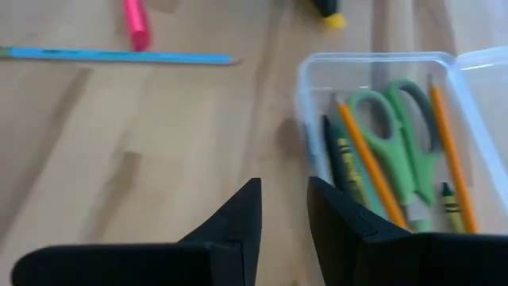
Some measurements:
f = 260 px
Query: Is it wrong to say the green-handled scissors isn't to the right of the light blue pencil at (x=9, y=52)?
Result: Yes
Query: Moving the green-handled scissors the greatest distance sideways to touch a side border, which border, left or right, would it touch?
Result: Left
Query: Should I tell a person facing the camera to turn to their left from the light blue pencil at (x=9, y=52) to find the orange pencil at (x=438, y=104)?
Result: Yes
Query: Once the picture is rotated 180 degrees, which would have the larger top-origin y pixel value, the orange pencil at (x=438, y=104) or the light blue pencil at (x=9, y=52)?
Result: The light blue pencil
